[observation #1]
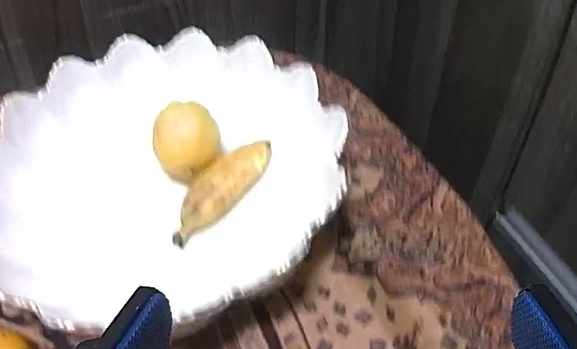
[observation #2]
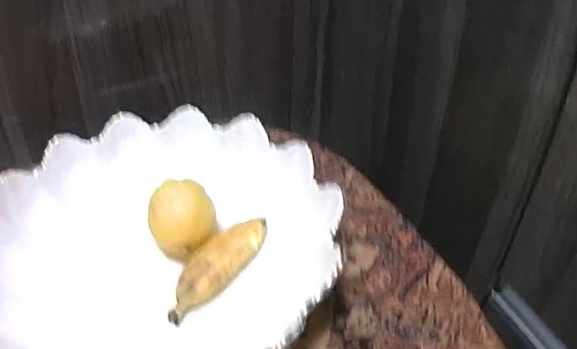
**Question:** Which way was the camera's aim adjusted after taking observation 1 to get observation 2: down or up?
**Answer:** up

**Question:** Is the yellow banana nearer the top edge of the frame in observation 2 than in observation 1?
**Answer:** no

